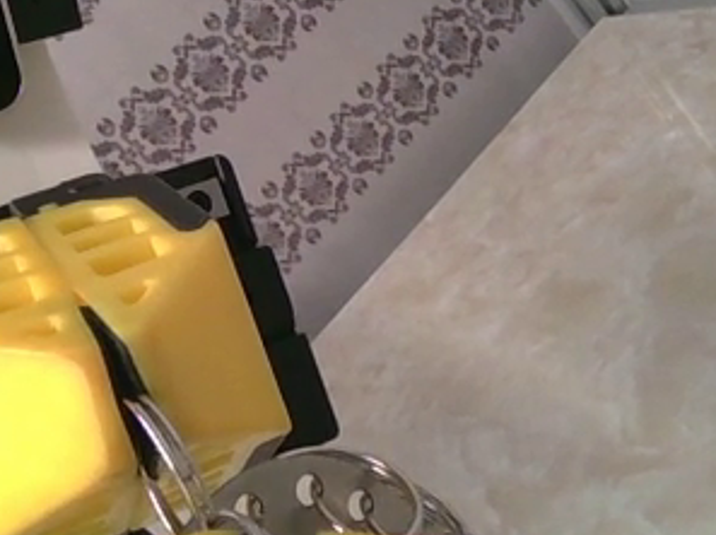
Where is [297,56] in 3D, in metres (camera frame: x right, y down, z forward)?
(-0.051, -0.175, 0.779)

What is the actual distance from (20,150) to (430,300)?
0.530 meters

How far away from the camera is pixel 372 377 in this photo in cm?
67.6

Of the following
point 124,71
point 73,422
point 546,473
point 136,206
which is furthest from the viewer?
point 124,71

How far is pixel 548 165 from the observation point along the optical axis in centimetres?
72.0

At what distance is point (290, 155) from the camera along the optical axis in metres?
0.791

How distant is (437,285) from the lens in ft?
2.311

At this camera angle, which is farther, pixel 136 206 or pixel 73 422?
pixel 136 206

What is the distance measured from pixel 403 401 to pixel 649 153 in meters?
0.233

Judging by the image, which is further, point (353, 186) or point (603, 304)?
point (353, 186)

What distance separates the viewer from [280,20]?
767 millimetres

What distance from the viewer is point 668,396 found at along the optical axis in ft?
1.596

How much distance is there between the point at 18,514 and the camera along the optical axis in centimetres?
11.8

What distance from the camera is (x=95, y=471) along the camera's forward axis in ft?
0.370

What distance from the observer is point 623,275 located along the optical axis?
57.4 cm

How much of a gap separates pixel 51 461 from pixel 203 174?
106 millimetres

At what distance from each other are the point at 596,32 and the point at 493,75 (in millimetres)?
95

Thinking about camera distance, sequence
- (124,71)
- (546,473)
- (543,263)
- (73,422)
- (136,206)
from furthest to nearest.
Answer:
(124,71) → (543,263) → (546,473) → (136,206) → (73,422)

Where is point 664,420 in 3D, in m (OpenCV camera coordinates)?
(0.147, 0.074, 0.478)

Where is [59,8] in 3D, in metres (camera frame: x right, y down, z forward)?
(-0.061, -0.053, 0.186)

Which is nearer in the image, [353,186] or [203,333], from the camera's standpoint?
[203,333]

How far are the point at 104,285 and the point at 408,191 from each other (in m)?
0.717

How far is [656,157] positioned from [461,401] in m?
0.208
